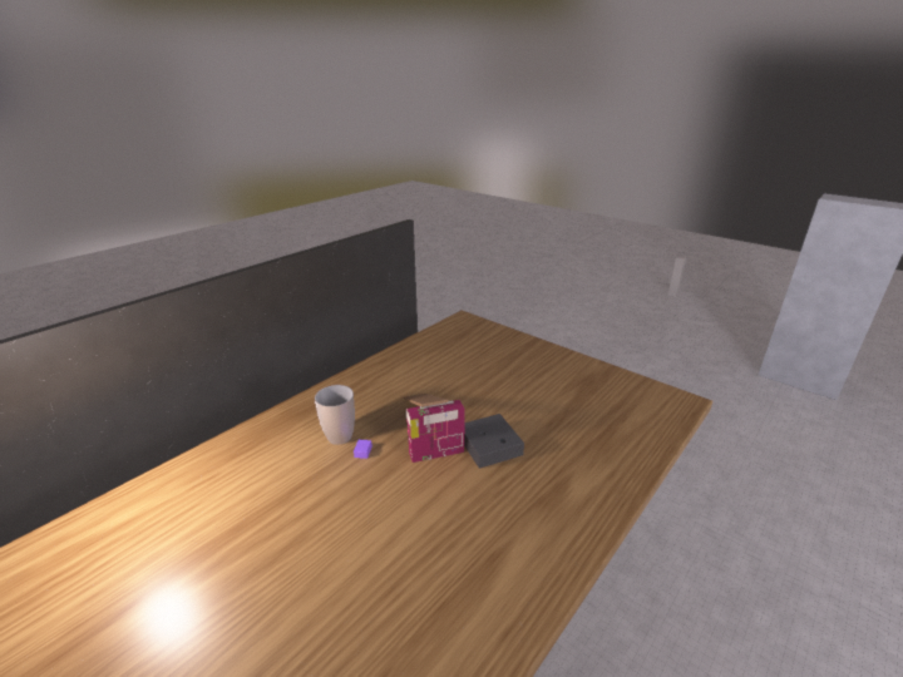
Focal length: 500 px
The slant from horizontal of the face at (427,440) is 90°.
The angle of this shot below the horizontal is 29°.
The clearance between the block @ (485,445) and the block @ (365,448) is 176 mm.
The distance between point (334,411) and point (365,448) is 96 mm.
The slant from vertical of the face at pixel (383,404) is 90°.
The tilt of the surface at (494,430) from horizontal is 0°.
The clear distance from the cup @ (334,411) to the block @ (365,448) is 23 mm.
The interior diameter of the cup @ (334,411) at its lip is 71 mm.
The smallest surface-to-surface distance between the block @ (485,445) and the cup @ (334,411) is 209 mm.
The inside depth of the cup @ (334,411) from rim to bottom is 97 mm.
